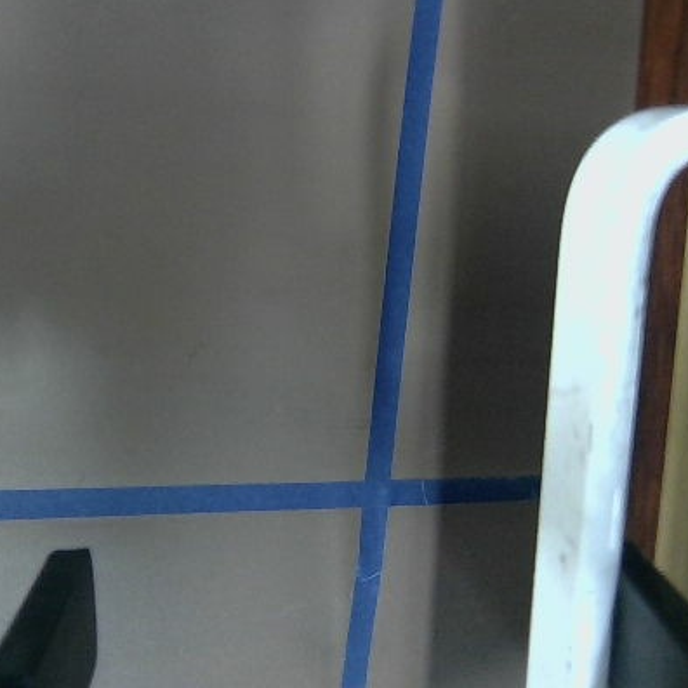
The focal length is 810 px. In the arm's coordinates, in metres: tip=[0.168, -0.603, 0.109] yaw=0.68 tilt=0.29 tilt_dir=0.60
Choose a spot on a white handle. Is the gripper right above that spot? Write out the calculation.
White handle: pixel (595, 410)
Where the gripper would land: (213, 403)
Error right in the picture: about 0.032 m
Error up in the picture: about 0.037 m
Picture right, in the arm's axes = (cos(yaw), sin(yaw)) = (cos(0.68), sin(0.68)) = (0.778, 0.629)
Picture up, in the arm's axes = (-sin(yaw), cos(yaw)) = (-0.629, 0.778)
Move = error right * picture right + error up * picture up = 0.032 * (0.778, 0.629) + 0.037 * (-0.629, 0.778) = (0.002, 0.049) m
Target = tip + move = (0.168, -0.603) + (0.002, 0.049) = (0.170, -0.554) m
Length of the move = sqrt(0.002^2 + 0.049^2) = 0.049 m
Lined up (within 0.02 m)? 0.049 >= 0.02, so no
